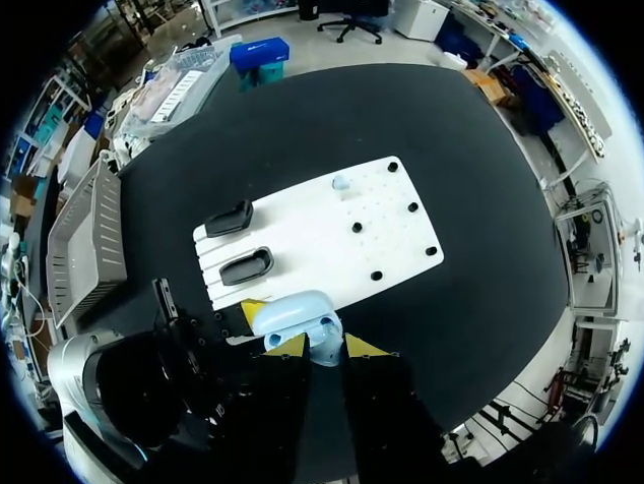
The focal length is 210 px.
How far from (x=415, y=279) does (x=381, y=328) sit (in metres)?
0.08

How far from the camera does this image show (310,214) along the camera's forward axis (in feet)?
0.84

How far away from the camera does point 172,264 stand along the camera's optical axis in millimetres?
252

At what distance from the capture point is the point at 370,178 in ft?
0.87

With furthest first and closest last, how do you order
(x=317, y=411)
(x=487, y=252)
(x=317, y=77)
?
(x=317, y=77) → (x=487, y=252) → (x=317, y=411)

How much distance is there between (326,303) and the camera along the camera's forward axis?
11.1cm

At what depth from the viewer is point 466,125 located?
0.30m

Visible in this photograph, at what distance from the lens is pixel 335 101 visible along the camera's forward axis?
0.30 m

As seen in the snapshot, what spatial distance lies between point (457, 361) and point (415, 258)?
175mm

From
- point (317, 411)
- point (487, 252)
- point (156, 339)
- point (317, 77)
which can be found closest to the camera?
point (156, 339)

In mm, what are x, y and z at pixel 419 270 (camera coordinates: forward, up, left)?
(245, -35, -120)

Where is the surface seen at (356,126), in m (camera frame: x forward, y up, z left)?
(0.292, 0.177, -0.051)

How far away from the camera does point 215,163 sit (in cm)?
28.0

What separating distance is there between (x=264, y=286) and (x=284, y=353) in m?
0.16

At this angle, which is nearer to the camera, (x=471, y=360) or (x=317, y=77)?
(x=471, y=360)

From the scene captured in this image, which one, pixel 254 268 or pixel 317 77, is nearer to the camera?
pixel 254 268

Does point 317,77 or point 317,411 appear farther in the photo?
point 317,77

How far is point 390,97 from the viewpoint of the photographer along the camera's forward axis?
30.7 centimetres

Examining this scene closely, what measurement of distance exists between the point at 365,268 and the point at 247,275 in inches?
5.25

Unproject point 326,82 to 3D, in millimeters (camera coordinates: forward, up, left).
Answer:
(312, 290, -7)

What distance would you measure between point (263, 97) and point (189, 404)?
1.400ft

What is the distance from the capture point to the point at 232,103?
30.4cm

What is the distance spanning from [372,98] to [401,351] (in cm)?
39.8
